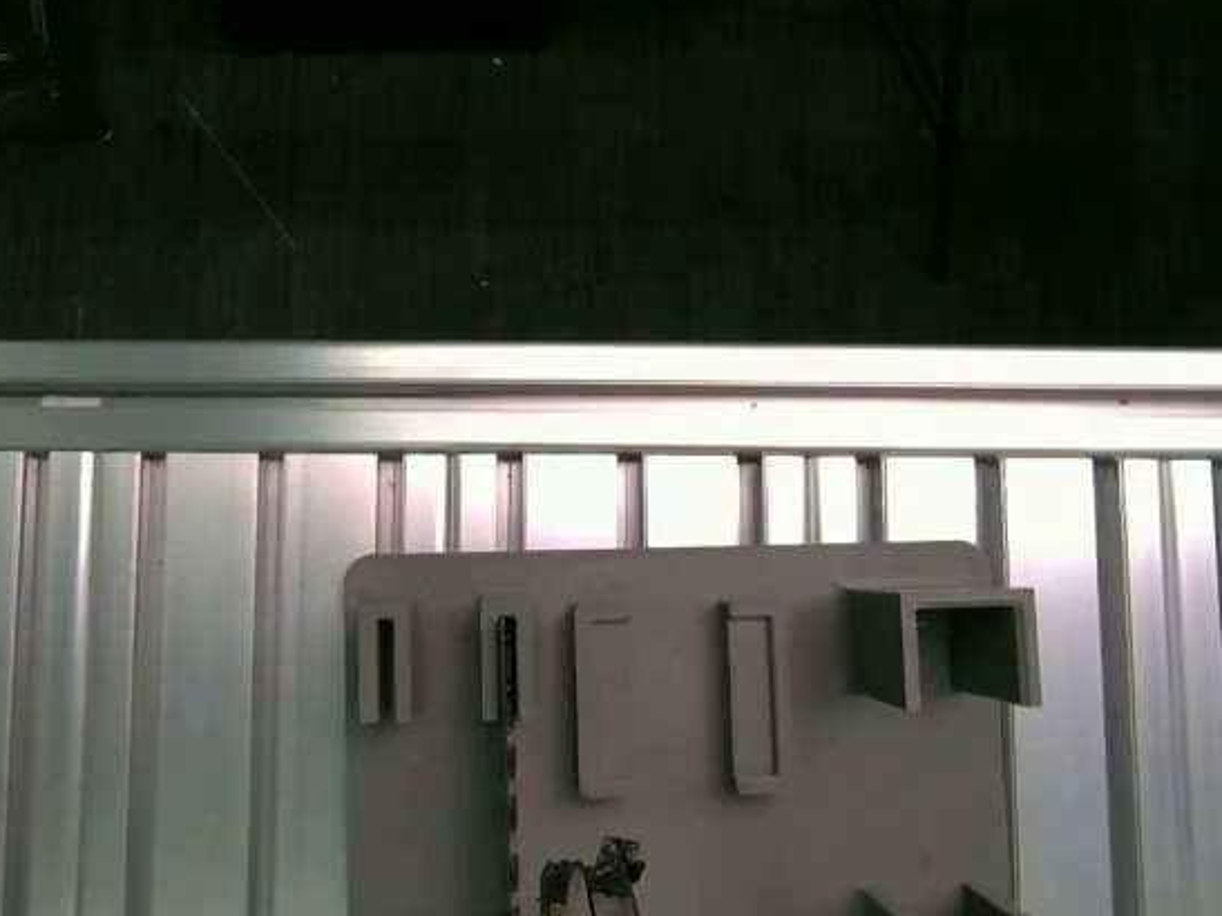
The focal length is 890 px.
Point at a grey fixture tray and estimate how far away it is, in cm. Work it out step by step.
Location: (778, 716)
Edge pixels: (349, 789), (1008, 782)
Size in pixels = √((1008 - 349)² + (789 - 782)²) = 659 px
Physical size ≈ 20.9 cm
Depth = focal length × physical size / size in pixels = 890 × 20.9 / 659 = 28.2 cm
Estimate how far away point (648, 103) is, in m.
1.107
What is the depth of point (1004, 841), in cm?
27.6
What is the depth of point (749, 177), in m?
1.096
